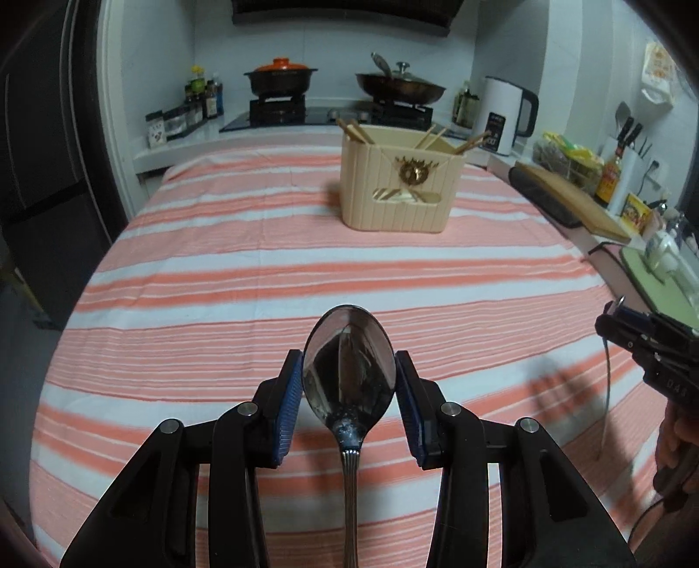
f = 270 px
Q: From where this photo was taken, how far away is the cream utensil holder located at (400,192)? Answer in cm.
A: 33.6
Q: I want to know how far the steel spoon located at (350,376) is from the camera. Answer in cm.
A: 9.8
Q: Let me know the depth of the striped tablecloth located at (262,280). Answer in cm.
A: 29.0
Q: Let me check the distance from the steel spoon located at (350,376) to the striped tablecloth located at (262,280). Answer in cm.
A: 21.8
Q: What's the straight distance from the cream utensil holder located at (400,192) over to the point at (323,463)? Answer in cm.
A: 31.7
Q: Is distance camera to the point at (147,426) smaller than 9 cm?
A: No.
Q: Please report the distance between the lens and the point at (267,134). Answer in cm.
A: 56.5
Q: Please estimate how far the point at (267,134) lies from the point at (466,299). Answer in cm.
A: 58.2
